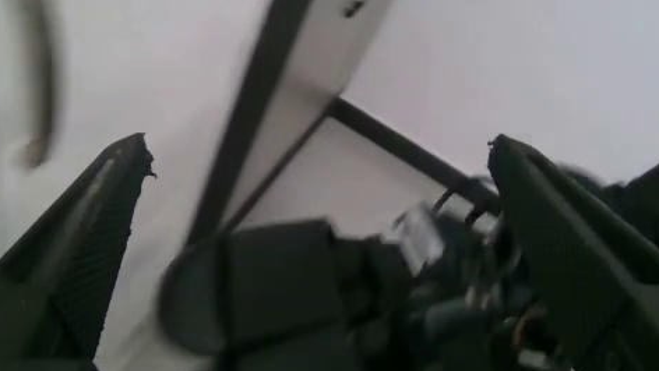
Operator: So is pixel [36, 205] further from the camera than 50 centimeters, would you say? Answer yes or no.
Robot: no
